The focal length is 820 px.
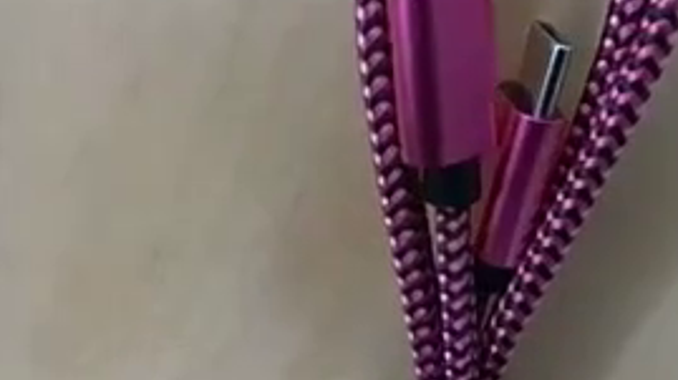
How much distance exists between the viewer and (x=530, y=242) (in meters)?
0.090

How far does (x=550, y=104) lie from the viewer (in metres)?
0.087

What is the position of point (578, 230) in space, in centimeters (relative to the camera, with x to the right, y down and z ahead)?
(2.7, 0.4, 8.9)

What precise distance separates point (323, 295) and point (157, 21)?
37 mm

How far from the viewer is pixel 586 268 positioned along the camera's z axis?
10.0cm

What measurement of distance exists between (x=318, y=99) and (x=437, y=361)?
0.033 m

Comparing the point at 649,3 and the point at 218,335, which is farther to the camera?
the point at 218,335

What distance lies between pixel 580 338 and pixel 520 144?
31 millimetres

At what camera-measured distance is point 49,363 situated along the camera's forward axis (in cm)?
10.9

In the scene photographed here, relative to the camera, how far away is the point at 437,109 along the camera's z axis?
0.082 m

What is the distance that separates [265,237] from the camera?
0.331 ft

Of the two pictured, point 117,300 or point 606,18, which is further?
point 117,300

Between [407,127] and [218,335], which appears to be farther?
[218,335]

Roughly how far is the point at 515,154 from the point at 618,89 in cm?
1.2

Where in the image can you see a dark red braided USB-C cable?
(457, 220)

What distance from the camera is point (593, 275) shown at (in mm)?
100

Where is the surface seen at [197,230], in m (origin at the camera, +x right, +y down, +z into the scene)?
(-0.017, 0.005, 0.102)

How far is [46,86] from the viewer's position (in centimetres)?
9.8
